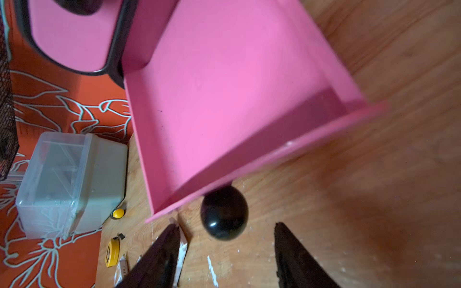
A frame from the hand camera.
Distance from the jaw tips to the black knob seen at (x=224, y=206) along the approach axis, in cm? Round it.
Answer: 1 cm
